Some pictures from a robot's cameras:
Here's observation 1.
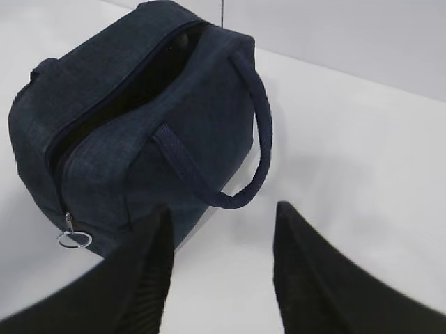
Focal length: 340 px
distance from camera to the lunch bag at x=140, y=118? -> Roughly 0.251 m
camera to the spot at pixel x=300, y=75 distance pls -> Roughly 0.586 m
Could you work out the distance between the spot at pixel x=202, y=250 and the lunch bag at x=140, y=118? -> Roughly 0.192 m
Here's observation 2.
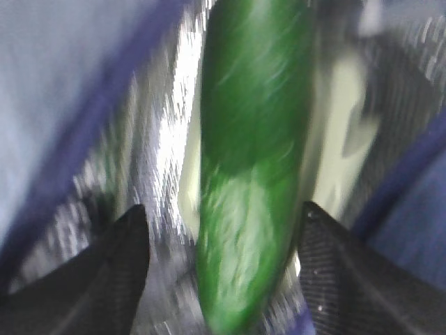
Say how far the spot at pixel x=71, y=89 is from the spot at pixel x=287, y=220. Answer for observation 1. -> Roughly 0.225 m
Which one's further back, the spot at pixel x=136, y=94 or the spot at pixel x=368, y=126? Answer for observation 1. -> The spot at pixel x=368, y=126
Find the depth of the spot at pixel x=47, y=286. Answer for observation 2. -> Roughly 0.071 m
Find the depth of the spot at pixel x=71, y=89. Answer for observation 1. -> Roughly 0.266 m
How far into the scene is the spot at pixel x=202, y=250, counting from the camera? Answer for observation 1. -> Roughly 0.383 m
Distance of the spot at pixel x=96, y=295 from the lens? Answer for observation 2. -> Roughly 0.076 m
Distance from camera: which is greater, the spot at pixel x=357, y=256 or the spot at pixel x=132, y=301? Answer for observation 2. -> The spot at pixel x=132, y=301
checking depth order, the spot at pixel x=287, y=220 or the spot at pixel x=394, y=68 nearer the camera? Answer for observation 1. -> The spot at pixel x=287, y=220
